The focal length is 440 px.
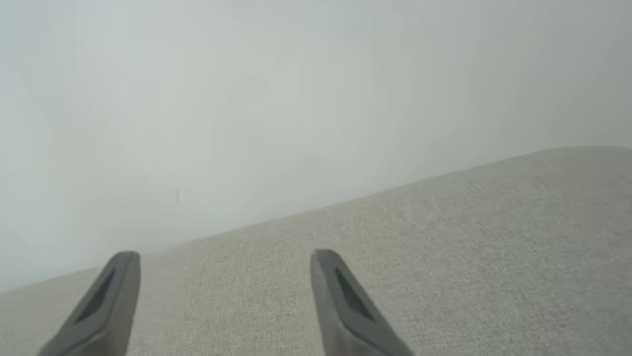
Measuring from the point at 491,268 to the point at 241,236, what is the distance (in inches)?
7.62

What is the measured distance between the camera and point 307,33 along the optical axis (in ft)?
1.550

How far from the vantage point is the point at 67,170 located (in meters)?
0.509

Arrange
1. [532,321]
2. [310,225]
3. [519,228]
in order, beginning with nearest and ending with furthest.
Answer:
[532,321] → [519,228] → [310,225]

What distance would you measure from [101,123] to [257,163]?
19.2 centimetres

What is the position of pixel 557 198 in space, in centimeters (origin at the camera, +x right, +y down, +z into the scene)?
(16.6, 1.5, 33.3)

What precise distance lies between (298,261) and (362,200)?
0.097 m

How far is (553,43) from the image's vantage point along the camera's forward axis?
49.7 cm

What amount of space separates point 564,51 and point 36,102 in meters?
0.580

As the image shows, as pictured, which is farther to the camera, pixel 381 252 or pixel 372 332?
pixel 381 252

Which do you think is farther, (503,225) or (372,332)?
(503,225)

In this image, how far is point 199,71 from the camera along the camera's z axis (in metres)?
0.478

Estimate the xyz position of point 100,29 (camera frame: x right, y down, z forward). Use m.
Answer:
(-0.233, -0.162, 0.452)

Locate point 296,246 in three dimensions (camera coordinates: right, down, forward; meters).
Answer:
(-0.016, 0.054, 0.336)

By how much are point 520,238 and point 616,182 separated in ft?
0.322

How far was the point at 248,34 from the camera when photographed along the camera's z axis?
18.43 inches

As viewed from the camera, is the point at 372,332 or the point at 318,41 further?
the point at 318,41

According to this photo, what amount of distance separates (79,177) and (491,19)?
49.7 centimetres

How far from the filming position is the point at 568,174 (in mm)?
365

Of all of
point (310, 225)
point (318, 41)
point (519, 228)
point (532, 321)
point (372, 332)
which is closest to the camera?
point (372, 332)

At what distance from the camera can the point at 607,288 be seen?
242 millimetres

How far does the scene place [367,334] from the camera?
0.080m

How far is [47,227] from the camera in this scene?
53.6cm
